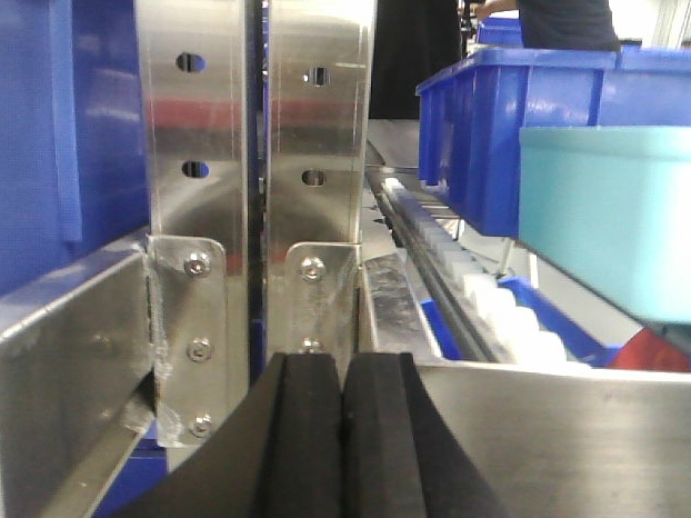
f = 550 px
The z-distance from the camera to the spot at pixel (482, 436) is 17.1cm.
Looking at the spot at pixel (217, 305) and the spot at pixel (667, 77), the one further back is the spot at pixel (667, 77).
From the viewpoint of this photo, the spot at pixel (219, 442) is 8.3cm away.
